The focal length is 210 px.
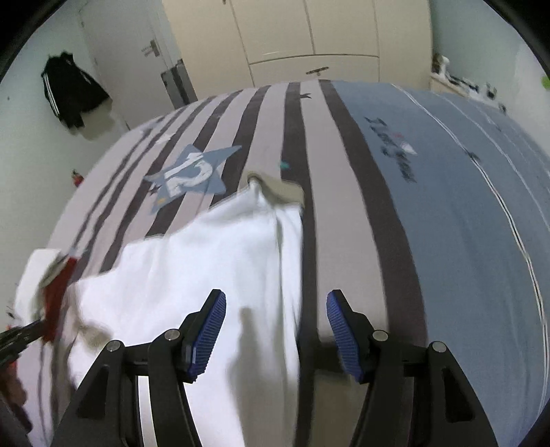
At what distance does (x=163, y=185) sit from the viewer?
1.130 feet

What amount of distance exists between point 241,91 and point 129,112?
1932 millimetres

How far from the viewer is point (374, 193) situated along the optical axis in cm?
23.9

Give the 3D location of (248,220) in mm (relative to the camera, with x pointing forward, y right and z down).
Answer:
(222, -28, -21)

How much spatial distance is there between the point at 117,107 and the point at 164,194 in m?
2.334

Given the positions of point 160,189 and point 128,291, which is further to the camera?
point 160,189

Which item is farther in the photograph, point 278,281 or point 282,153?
point 282,153

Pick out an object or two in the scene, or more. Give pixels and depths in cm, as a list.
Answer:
- bed (343,206): 23.5 cm

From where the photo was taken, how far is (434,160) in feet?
0.841

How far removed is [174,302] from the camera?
0.658 feet

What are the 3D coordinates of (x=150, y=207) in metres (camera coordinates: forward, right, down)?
(0.315, -0.213, -0.055)

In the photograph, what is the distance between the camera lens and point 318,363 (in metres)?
0.150

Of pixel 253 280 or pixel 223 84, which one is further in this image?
pixel 223 84

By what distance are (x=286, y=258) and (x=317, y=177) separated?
0.429 ft

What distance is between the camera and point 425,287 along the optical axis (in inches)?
6.41

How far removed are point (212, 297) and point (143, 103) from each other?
7.801 feet

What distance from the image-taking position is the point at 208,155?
0.367m

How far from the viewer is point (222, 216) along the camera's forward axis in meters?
0.227
